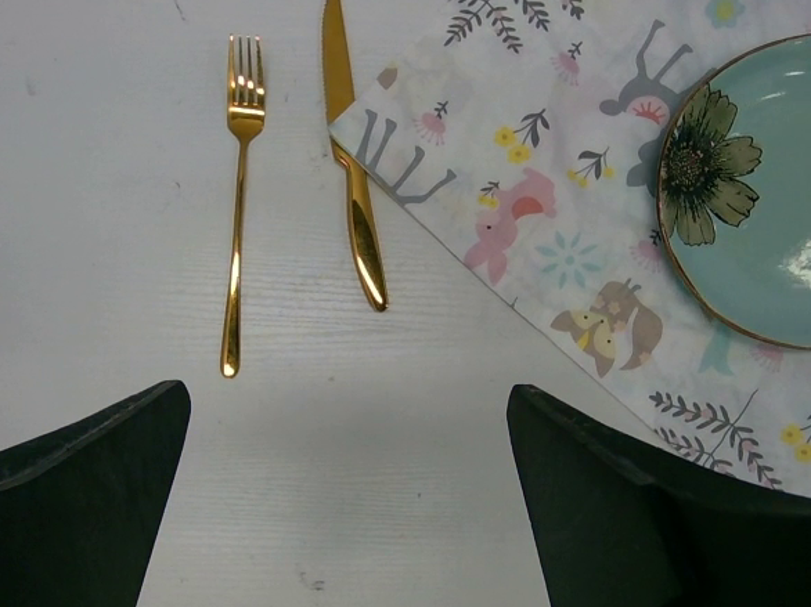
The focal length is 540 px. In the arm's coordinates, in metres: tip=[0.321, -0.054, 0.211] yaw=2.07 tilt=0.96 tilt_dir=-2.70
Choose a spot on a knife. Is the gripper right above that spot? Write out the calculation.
Knife: at (335, 47)
Going straight down, the gripper lands at: (337, 383)
Error right in the image ~ -0.003 m
Error up in the image ~ 0.217 m
Image right, in the arm's axes = (cos(yaw), sin(yaw)) = (cos(2.07), sin(2.07)) = (-0.479, 0.878)
Image up, in the arm's axes = (-sin(yaw), cos(yaw)) = (-0.878, -0.479)
Move = error right * image right + error up * image up = -0.003 * (-0.479, 0.878) + 0.217 * (-0.878, -0.479) = (-0.189, -0.107) m
Target = tip + move = (0.321, -0.054) + (-0.189, -0.107) = (0.132, -0.161) m
Distance to move = sqrt((-0.189)**2 + (-0.107)**2) = 0.217 m
Lined up (within 0.02 m)? 0.217 >= 0.02, so no
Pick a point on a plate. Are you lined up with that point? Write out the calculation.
Plate: at (738, 165)
Going straight down, the gripper lands at: (337, 383)
Error right in the image ~ 0.262 m
Error up in the image ~ 0.142 m
Image right, in the arm's axes = (cos(yaw), sin(yaw)) = (cos(2.07), sin(2.07)) = (-0.479, 0.878)
Image up, in the arm's axes = (-sin(yaw), cos(yaw)) = (-0.878, -0.479)
Move = error right * image right + error up * image up = 0.262 * (-0.479, 0.878) + 0.142 * (-0.878, -0.479) = (-0.250, 0.162) m
Target = tip + move = (0.321, -0.054) + (-0.250, 0.162) = (0.071, 0.108) m
Distance to move = sqrt((-0.250)**2 + 0.162**2) = 0.298 m
Lined up (within 0.02 m)? 0.298 >= 0.02, so no
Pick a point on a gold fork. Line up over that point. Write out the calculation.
Gold fork: at (245, 105)
Going straight down, the gripper lands at: (337, 383)
Error right in the image ~ -0.060 m
Error up in the image ~ 0.176 m
Image right, in the arm's axes = (cos(yaw), sin(yaw)) = (cos(2.07), sin(2.07)) = (-0.479, 0.878)
Image up, in the arm's axes = (-sin(yaw), cos(yaw)) = (-0.878, -0.479)
Move = error right * image right + error up * image up = -0.060 * (-0.479, 0.878) + 0.176 * (-0.878, -0.479) = (-0.126, -0.137) m
Target = tip + move = (0.321, -0.054) + (-0.126, -0.137) = (0.195, -0.191) m
Distance to move = sqrt((-0.126)**2 + (-0.137)**2) = 0.186 m
Lined up before moving (within 0.02 m)? 0.186 >= 0.02, so no
